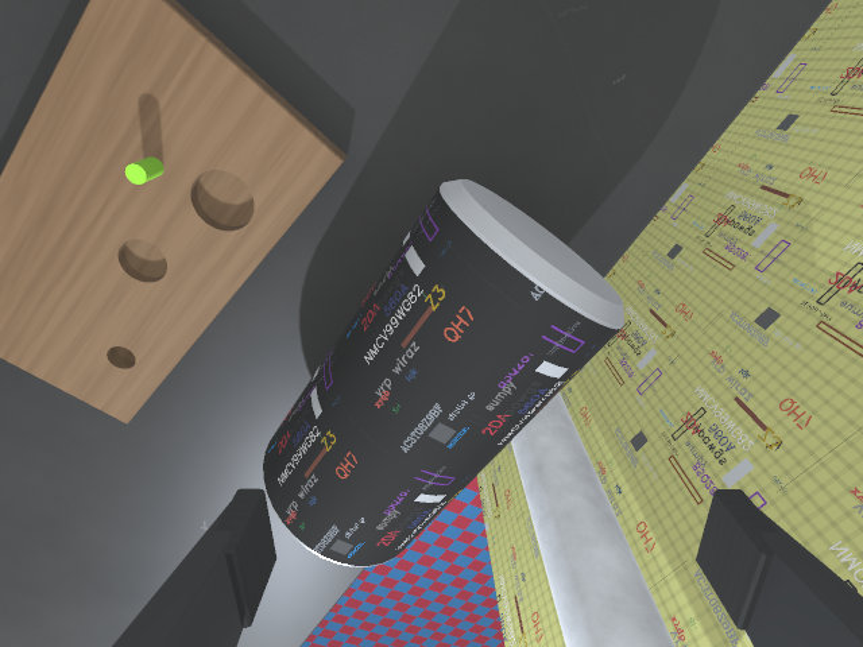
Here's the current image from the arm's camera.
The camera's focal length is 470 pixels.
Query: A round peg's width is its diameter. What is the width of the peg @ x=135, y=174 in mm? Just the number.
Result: 6
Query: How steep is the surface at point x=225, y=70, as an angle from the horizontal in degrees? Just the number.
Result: 0
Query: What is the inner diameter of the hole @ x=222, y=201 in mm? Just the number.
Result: 20
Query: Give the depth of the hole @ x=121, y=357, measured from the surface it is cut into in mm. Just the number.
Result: 6
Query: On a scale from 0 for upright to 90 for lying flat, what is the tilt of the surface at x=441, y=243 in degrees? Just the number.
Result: 30
